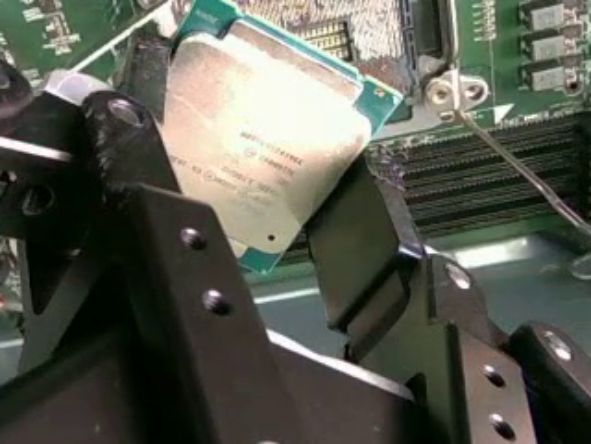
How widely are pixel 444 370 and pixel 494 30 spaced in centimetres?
16.2

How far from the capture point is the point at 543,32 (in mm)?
235

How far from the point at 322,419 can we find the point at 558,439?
0.042 metres

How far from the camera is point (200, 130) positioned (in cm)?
14.1

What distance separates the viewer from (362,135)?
0.147 meters

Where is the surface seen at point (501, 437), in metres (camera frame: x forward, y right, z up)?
(0.090, 0.023, -0.025)

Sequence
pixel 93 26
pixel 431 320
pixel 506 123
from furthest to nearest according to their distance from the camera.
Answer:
pixel 506 123 > pixel 93 26 > pixel 431 320

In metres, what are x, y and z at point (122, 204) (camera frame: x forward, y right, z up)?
(0.094, -0.023, 0.002)

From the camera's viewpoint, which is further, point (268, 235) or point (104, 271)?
point (268, 235)

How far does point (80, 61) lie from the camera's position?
22.8 cm

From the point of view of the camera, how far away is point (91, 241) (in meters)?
0.099

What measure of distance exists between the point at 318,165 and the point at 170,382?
3.27 inches

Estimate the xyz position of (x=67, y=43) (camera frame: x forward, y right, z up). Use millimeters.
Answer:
(224, -73, 57)

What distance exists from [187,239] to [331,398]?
0.084 ft

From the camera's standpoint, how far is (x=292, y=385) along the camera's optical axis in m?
0.088

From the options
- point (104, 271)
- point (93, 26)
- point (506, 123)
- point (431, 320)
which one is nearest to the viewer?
point (104, 271)

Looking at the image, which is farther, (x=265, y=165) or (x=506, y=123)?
(x=506, y=123)

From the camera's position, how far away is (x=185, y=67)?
136 mm

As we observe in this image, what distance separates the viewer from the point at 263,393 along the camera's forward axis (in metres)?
0.074

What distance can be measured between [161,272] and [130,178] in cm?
2.4

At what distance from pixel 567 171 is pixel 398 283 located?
0.521ft

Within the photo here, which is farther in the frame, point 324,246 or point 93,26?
point 93,26

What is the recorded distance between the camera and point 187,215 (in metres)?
0.093
